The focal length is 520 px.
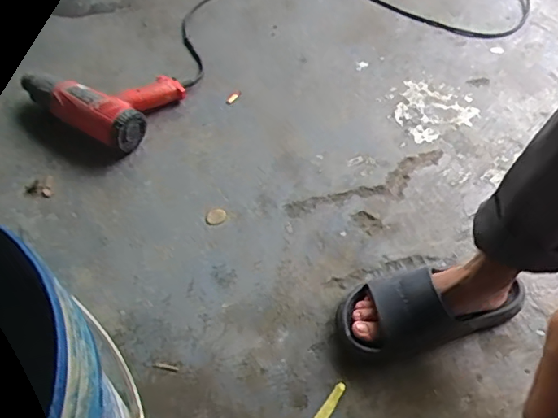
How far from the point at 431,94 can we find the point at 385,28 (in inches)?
9.30

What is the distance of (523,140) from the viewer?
3.180 ft

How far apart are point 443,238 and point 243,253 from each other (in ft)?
1.05

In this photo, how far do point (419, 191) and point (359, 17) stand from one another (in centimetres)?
49.7

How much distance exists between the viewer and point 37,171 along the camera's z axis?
2.747 ft

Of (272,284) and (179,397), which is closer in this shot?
(179,397)

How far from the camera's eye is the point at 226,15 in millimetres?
1133

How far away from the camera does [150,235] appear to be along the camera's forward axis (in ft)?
2.65

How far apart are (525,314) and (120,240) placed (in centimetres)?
61.3

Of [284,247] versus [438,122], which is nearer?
[284,247]

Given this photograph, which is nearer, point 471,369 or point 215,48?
point 471,369

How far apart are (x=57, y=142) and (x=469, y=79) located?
2.620ft

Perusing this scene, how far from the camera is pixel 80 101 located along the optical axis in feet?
2.77

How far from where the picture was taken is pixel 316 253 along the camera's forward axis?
31.82 inches

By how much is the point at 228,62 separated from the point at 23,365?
75.5 cm

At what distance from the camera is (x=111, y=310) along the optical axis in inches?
28.31

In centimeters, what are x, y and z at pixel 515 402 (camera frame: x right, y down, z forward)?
(31.0, 25.4, 68.2)

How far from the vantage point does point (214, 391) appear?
2.219 feet

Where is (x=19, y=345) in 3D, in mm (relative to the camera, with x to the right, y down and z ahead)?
(-553, 290, 1107)

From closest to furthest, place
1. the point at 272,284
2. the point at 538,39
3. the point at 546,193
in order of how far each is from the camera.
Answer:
the point at 546,193 → the point at 272,284 → the point at 538,39

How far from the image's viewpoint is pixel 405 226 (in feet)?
2.78

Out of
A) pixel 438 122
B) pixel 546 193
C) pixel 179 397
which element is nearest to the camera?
pixel 546 193

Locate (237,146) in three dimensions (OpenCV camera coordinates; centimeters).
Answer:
(-7.4, -11.0, 91.9)
